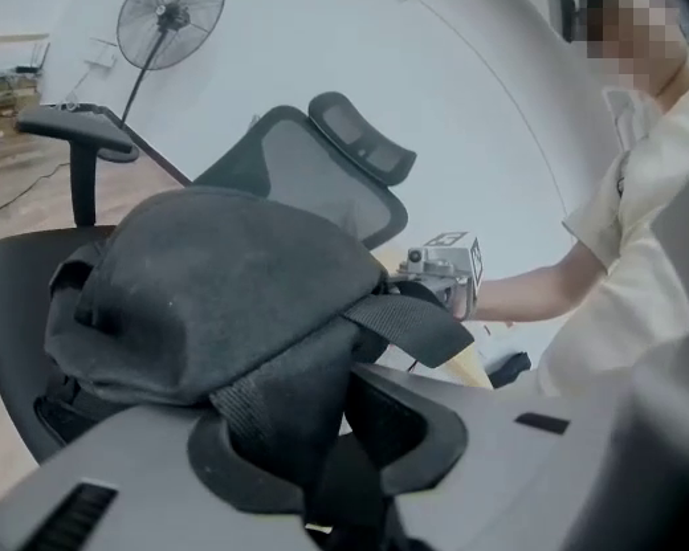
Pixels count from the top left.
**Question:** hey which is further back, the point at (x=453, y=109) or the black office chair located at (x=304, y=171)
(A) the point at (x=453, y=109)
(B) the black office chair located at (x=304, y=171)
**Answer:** (A) the point at (x=453, y=109)

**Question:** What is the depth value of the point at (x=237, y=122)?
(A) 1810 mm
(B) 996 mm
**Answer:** (B) 996 mm

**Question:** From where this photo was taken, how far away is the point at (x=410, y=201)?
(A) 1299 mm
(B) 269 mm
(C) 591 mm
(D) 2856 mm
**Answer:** (A) 1299 mm

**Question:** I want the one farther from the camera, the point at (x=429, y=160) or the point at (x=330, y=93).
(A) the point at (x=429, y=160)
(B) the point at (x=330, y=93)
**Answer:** (A) the point at (x=429, y=160)

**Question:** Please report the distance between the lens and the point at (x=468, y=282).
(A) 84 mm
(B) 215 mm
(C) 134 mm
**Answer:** (B) 215 mm

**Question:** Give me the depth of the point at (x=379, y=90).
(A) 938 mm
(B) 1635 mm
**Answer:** (A) 938 mm

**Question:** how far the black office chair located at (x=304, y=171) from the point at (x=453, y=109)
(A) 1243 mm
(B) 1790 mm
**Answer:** (A) 1243 mm

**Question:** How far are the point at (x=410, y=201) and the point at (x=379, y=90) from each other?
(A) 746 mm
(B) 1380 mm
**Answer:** (A) 746 mm

